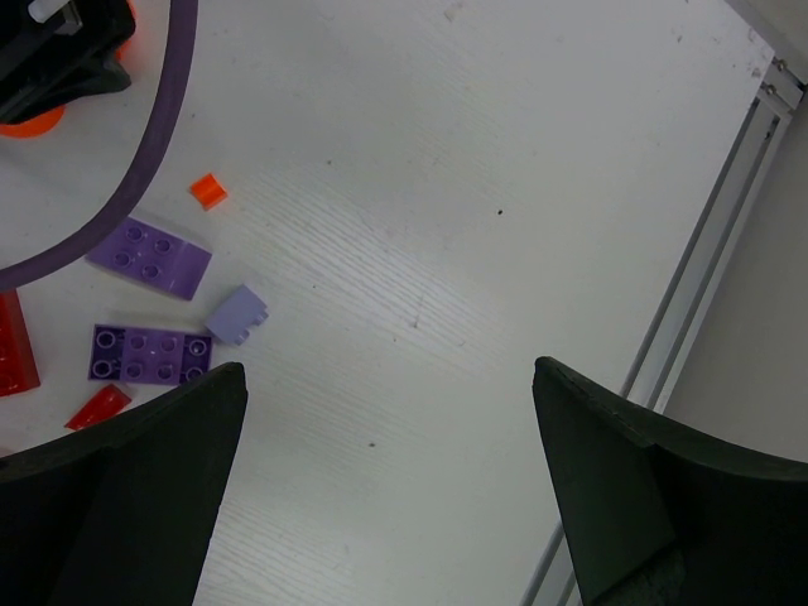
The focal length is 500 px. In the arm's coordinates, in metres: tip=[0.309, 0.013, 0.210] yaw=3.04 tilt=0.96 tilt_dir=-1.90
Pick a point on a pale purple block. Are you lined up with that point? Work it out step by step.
Pale purple block: at (237, 314)
Where the gripper would land, going straight down: (313, 352)
Error right in the image ≈ -0.047 m
Error up in the image ≈ 0.022 m
Image right, in the arm's axes = (cos(yaw), sin(yaw)) = (cos(3.04), sin(3.04)) = (-0.995, 0.101)
Image up, in the arm's axes = (-sin(yaw), cos(yaw)) = (-0.101, -0.995)
Move = error right · image right + error up · image up = -0.047 · (-0.995, 0.101) + 0.022 · (-0.101, -0.995) = (0.045, -0.027) m
Goal = tip + move = (0.309, 0.013) + (0.045, -0.027) = (0.354, -0.014) m
Distance to move = √(0.045² + (-0.027)²) = 0.052 m
Lined up (within 0.02 m)? 0.052 ≥ 0.02, so no
